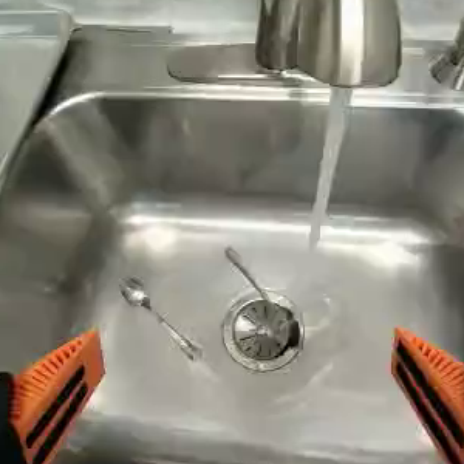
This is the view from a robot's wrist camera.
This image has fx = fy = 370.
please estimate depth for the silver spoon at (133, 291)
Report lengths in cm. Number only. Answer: 52.9
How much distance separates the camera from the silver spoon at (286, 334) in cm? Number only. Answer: 51.1
